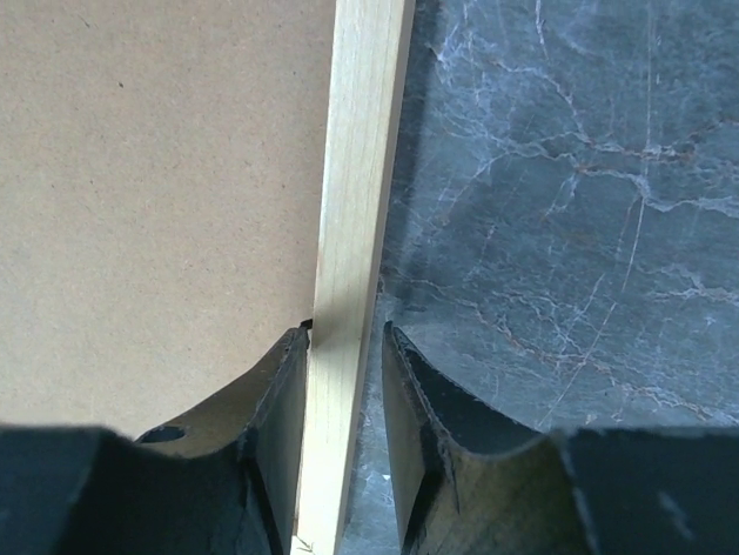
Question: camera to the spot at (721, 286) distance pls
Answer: 13 cm.

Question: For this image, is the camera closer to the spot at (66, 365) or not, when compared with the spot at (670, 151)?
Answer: No.

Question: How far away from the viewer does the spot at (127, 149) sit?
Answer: 15 cm.

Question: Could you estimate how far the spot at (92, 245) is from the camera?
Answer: 17 cm.

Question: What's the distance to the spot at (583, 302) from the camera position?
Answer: 14 cm.

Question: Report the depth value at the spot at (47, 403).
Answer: 21 cm.

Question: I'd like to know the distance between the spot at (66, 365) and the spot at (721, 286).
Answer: 23 cm.

